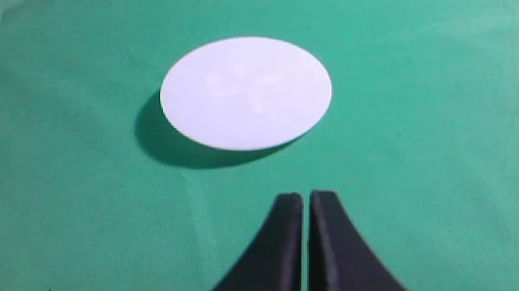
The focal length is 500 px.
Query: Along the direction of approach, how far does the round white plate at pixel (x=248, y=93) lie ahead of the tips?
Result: roughly 0.22 m
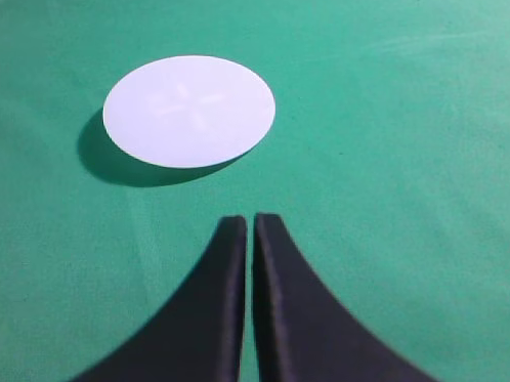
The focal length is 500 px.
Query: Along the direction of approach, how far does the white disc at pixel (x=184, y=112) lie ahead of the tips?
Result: roughly 0.22 m
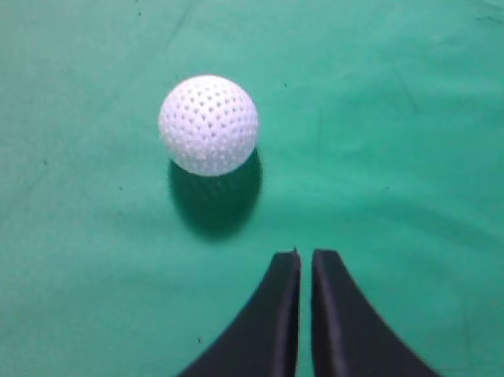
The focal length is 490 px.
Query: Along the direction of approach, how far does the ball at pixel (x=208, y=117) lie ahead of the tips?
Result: roughly 0.07 m
